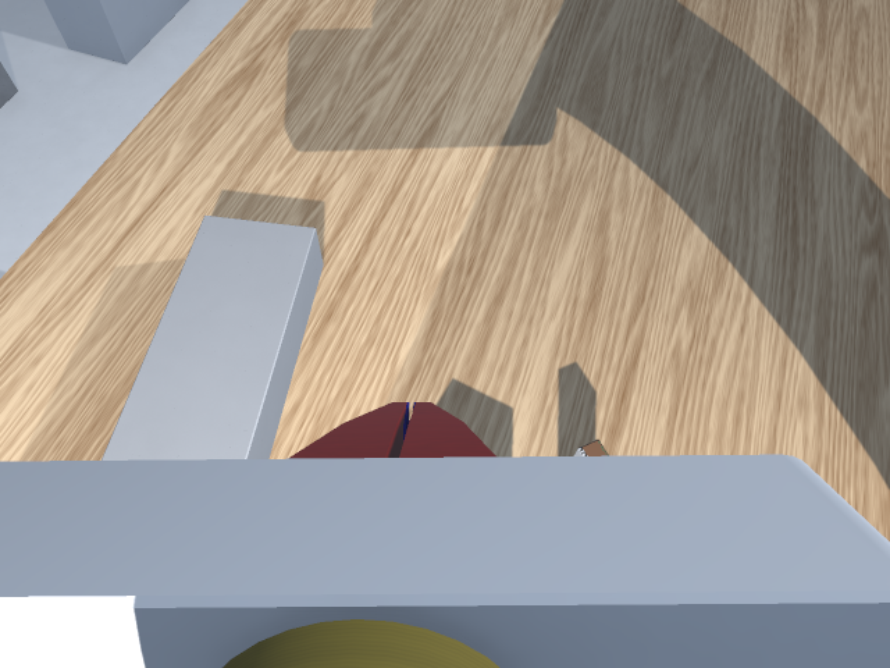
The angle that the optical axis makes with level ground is 58°.
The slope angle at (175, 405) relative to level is 0°.
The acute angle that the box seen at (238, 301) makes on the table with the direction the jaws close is 83°.
